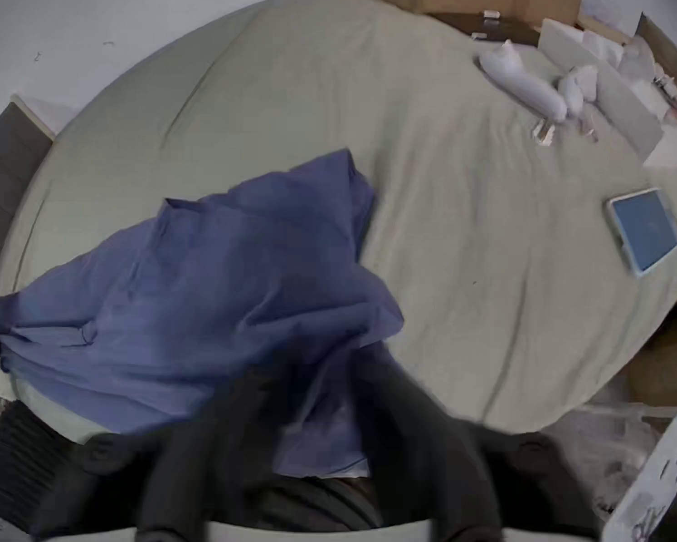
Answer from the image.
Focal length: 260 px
Prompt: From where this photo was taken, how far away is the spot at pixel (416, 29)? In inches, please. A rough figure will do. Reply in plain English.
Response: The spot at pixel (416, 29) is at a depth of 11 inches.

Prompt: From where this photo was taken, how far away is the spot at pixel (495, 259)? In inches, please. A rough figure will do. Reply in plain English.
Response: The spot at pixel (495, 259) is at a depth of 6 inches.

Prompt: From where this photo was taken, how far away is the spot at pixel (498, 61)? In inches, please. A rough figure will do. Reply in plain English.
Response: The spot at pixel (498, 61) is at a depth of 8 inches.

Prompt: From where this photo was taken, how far away is the spot at pixel (470, 202)? In inches, please. A rough figure will do. Reply in plain English.
Response: The spot at pixel (470, 202) is at a depth of 7 inches.

Prompt: From where this photo was taken, how far away is the spot at pixel (439, 126)? In inches, please. A rough figure will do. Reply in plain English.
Response: The spot at pixel (439, 126) is at a depth of 8 inches.

